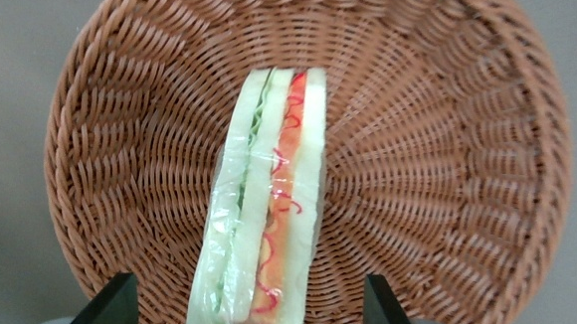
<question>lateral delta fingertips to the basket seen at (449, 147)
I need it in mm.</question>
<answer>Something like 120 mm right.</answer>
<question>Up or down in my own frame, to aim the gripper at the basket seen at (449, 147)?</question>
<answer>The gripper should go up.</answer>
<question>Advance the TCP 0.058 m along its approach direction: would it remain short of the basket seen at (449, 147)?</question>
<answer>yes</answer>
